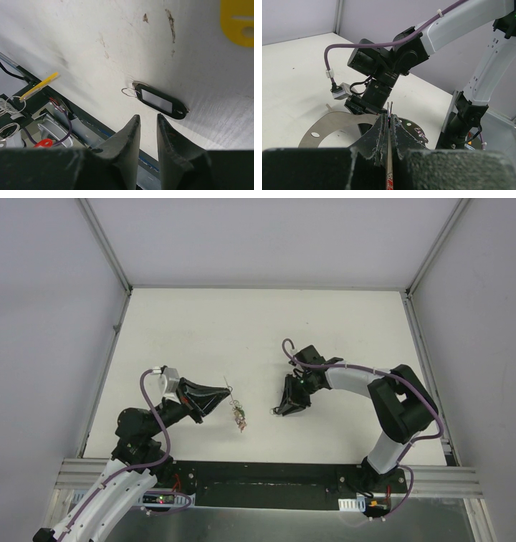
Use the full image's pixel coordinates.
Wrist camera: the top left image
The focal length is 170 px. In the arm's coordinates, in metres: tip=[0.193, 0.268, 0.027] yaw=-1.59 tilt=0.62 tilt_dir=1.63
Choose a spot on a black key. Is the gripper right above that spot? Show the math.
Black key: pixel (162, 102)
Going straight down, the gripper lands at: (153, 110)
Error right in the image: about 0.008 m
Error up in the image: about 0.018 m
Image right, in the arm's axes = (cos(yaw), sin(yaw)) = (cos(-1.59), sin(-1.59)) = (-0.019, -1.000)
Image up, in the arm's axes = (-sin(yaw), cos(yaw)) = (1.000, -0.019)
Move = error right * image right + error up * image up = 0.008 * (-0.019, -1.000) + 0.018 * (1.000, -0.019) = (0.018, -0.008) m
Target = tip + move = (0.193, 0.268) + (0.018, -0.008) = (0.211, 0.260) m
Length of the move = sqrt(0.018^2 + (-0.008)^2) = 0.01970 m
Lined up (within 0.02 m)? 0.01970 < 0.02, so yes
